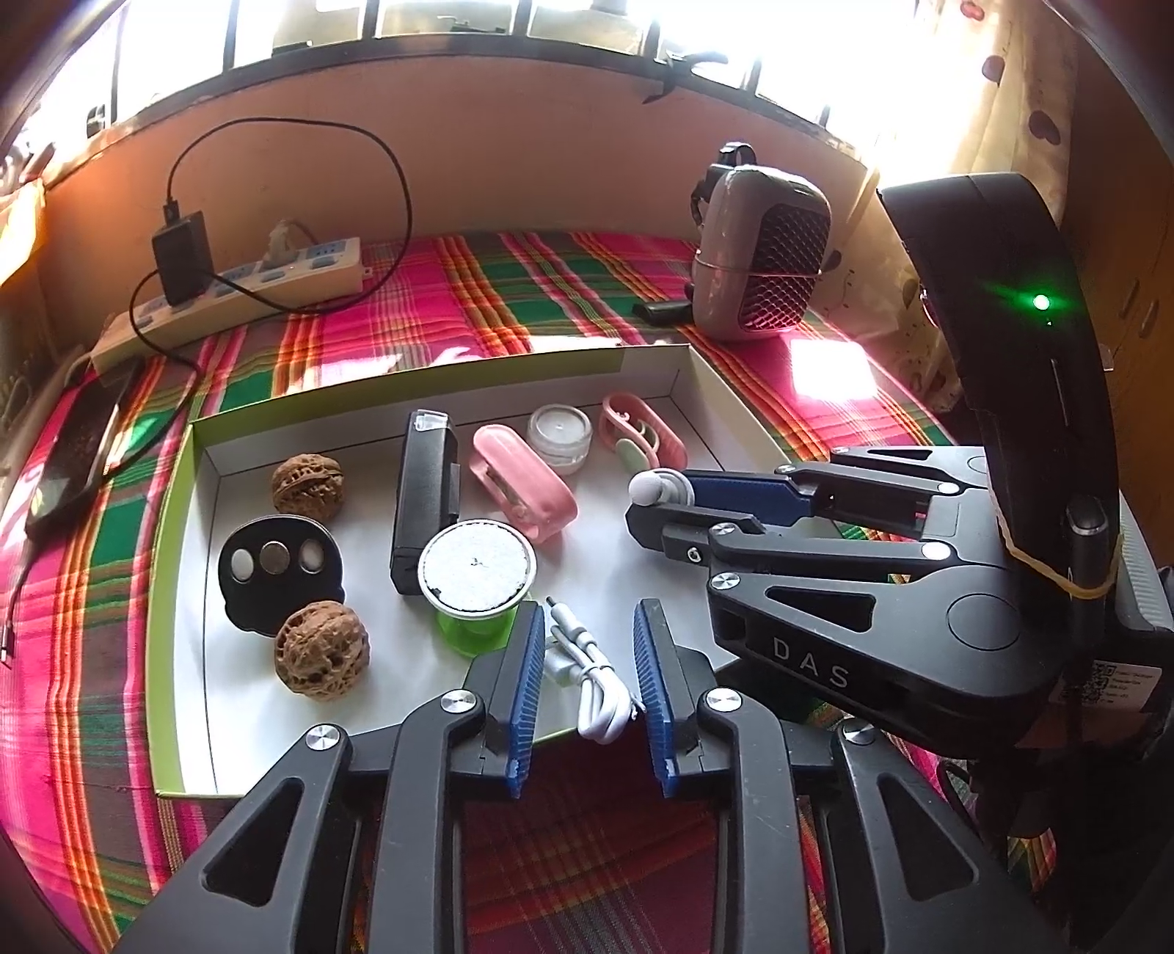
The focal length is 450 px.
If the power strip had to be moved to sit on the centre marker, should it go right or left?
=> right
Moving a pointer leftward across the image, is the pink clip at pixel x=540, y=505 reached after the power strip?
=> no
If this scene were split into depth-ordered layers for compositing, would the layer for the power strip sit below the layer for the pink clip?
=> yes
